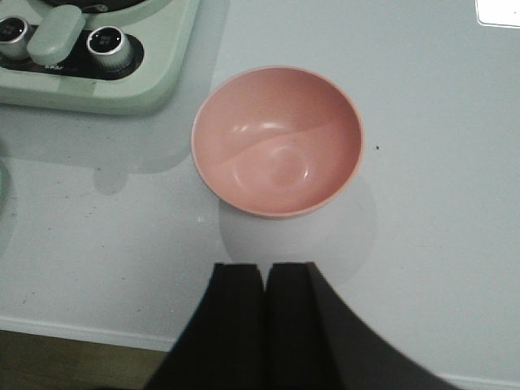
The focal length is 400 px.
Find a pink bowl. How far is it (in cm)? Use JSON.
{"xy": [277, 136], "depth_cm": 36.0}
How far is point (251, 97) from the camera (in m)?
0.338
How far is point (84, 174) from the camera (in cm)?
37.1
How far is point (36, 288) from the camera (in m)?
0.332
